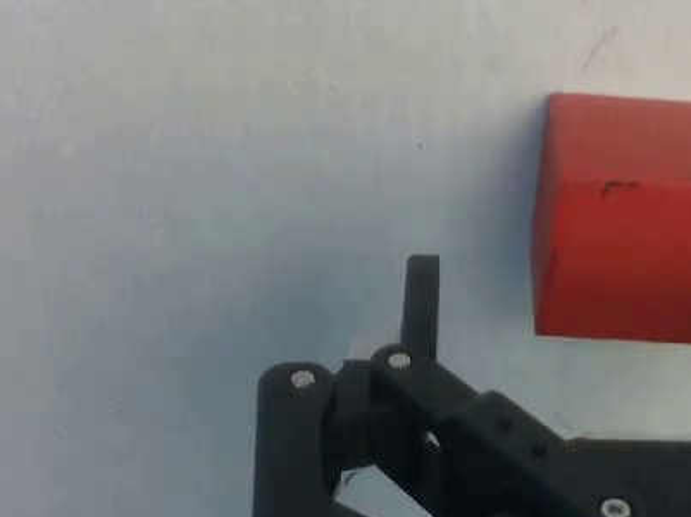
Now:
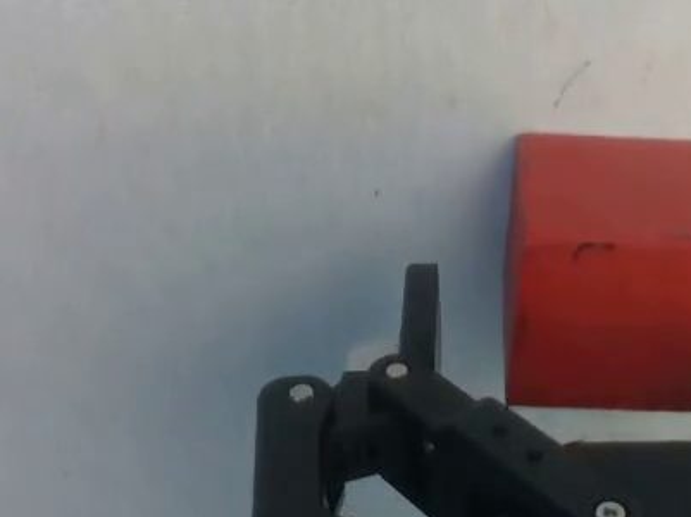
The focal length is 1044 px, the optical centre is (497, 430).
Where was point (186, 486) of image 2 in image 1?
[229, 425]
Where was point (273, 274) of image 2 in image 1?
[321, 221]
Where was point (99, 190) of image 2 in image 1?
[169, 137]
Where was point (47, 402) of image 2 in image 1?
[106, 339]
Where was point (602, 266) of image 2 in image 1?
[626, 203]
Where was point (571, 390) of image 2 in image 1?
[593, 321]
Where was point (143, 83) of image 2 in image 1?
[216, 39]
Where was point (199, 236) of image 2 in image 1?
[256, 184]
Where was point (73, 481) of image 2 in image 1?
[124, 418]
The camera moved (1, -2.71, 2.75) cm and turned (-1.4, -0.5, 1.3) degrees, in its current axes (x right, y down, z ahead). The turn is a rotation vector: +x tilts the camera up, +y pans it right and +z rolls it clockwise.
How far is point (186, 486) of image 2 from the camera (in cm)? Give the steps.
Same point in image 1: (229, 425)
Lens distortion: small
With the camera's turn undone = (229, 425) rotated by (1.4, 0.5, -1.3) degrees = (238, 405)
Disparity in y = 405 - 486 = -81 px
Pixels from centre = 405 - 430 = -25 px
Depth = (focal length * move down - pixels from centre * move ahead) / disparity = (1044 * (-2.71) - (-25) * 2.75) / (-81) = (-2829.24 - (-68.75)) / (-81) = -2760.49 / (-81) = 34.1 cm
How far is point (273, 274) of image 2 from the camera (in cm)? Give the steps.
Same point in image 1: (321, 221)
Lens distortion: small
With the camera's turn undone = (321, 221) rotated by (1.4, 0.5, -1.3) degrees = (324, 199)
Disparity in y = 199 - 274 = -75 px
Pixels from centre = 199 - 430 = -231 px
Depth = (focal length * move down - pixels from centre * move ahead) / disparity = (1044 * (-2.71) - (-231) * 2.75) / (-75) = (-2829.24 - (-635.25)) / (-75) = -2193.99 / (-75) = 29.3 cm
